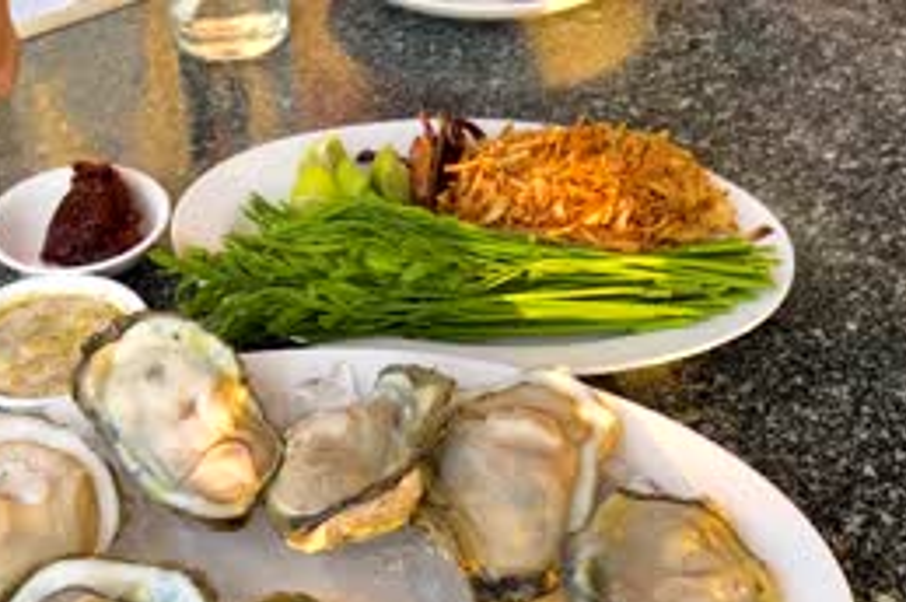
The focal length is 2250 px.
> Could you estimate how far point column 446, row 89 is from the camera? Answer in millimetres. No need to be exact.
Close to 1199mm.
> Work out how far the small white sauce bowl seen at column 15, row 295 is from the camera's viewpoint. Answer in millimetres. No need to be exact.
Maybe 995mm.
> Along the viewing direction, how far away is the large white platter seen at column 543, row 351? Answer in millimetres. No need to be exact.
About 970mm.
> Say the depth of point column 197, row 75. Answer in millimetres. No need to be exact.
I'd estimate 1212mm.
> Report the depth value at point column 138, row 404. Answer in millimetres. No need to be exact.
I'd estimate 866mm.
